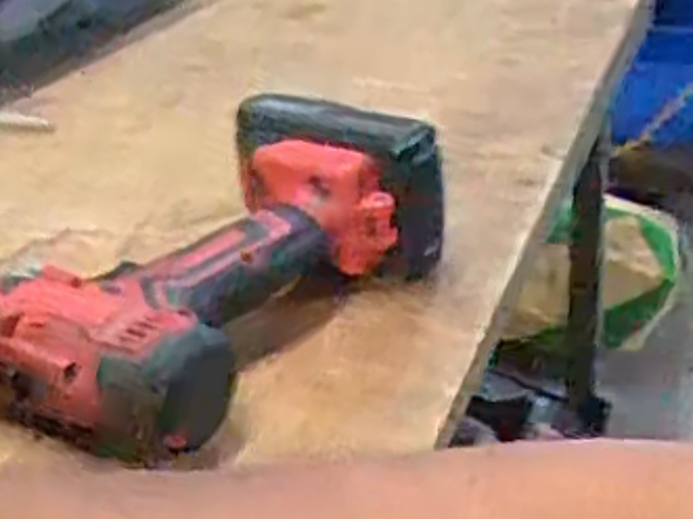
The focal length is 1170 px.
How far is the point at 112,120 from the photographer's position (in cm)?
81.2

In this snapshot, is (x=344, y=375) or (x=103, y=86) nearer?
(x=344, y=375)

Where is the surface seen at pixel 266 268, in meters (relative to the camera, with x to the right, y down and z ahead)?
(-0.033, 0.004, 0.486)

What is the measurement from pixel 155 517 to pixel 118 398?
0.323 feet

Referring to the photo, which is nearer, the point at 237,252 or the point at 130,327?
the point at 130,327

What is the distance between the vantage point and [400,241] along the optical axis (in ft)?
1.73

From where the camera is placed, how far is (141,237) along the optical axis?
0.62 metres

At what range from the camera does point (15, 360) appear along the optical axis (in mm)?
438

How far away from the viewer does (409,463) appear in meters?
0.33

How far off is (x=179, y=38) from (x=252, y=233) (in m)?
0.53

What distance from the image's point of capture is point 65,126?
80.4 centimetres

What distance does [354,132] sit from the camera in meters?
0.53

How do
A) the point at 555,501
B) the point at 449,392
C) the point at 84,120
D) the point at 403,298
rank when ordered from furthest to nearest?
the point at 84,120
the point at 403,298
the point at 449,392
the point at 555,501

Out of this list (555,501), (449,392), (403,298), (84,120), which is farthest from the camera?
(84,120)

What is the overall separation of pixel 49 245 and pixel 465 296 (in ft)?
0.75

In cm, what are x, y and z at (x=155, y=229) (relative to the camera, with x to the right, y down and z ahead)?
(-10.1, -1.6, 61.8)

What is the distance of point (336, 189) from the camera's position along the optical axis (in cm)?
51.2

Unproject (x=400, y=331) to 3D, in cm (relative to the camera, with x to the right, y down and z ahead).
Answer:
(2.3, 3.1, 49.7)

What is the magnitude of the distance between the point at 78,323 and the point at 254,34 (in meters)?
0.55

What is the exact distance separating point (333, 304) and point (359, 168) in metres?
0.06

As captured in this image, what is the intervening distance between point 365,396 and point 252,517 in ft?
0.48

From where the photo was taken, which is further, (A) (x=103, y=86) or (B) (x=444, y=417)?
(A) (x=103, y=86)

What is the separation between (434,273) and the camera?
1.765ft
